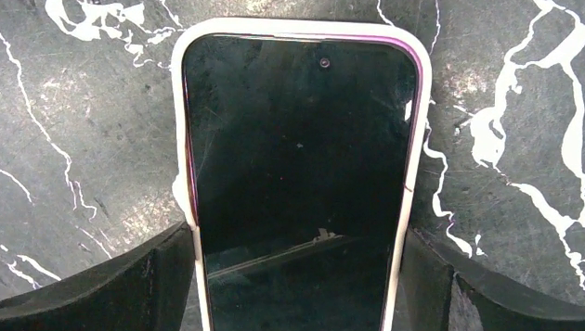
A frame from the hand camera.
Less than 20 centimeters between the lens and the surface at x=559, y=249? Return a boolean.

true

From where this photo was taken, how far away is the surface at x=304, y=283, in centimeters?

15

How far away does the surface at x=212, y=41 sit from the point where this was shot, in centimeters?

12

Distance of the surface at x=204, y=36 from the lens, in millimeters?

119

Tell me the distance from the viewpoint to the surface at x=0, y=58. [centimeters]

14

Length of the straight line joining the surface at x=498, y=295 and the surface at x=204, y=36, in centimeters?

10

